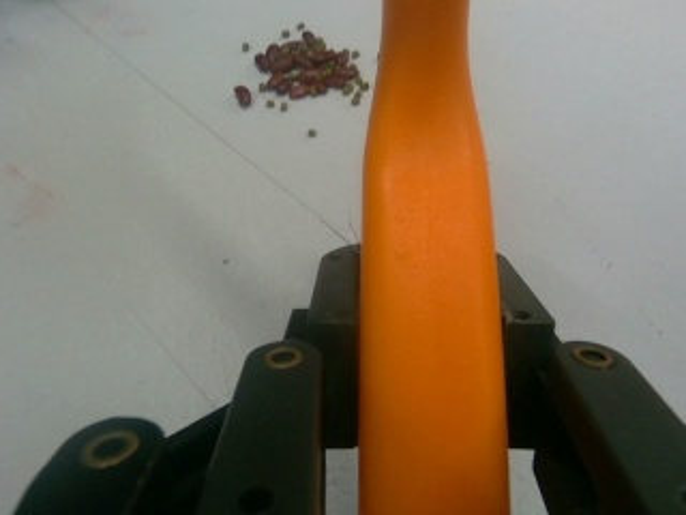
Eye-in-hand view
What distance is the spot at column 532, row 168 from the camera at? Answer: 9.4 in.
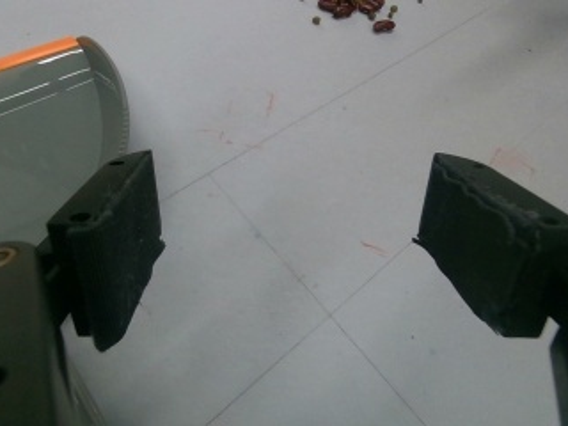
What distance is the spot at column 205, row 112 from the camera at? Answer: 8.6 in.
